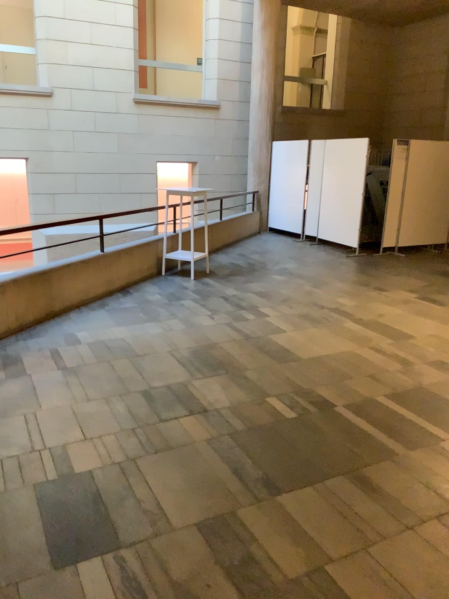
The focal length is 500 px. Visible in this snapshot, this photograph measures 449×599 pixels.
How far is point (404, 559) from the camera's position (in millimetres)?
2088

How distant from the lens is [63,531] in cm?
219

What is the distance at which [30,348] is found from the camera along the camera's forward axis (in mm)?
4188

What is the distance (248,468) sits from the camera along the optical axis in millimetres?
2680

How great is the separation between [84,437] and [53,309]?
2.32m

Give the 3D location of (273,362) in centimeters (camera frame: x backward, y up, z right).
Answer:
(-408, -57, 41)

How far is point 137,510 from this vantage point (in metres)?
2.34

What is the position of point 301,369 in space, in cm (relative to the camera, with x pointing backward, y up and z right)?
(-396, -61, 62)

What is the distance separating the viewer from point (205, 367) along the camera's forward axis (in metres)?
3.95

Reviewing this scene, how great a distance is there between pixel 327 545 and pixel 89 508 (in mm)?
1100

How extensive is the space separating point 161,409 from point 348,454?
3.98 feet

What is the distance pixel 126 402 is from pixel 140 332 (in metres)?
1.32

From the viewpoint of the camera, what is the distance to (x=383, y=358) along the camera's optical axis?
4219 millimetres

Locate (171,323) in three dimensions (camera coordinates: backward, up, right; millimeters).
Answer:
(-4871, -293, -516)

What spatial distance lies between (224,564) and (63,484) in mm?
939

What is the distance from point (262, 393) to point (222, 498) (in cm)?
119

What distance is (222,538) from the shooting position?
2.18 m

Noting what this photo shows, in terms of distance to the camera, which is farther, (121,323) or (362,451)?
(121,323)

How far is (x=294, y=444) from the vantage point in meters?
2.92
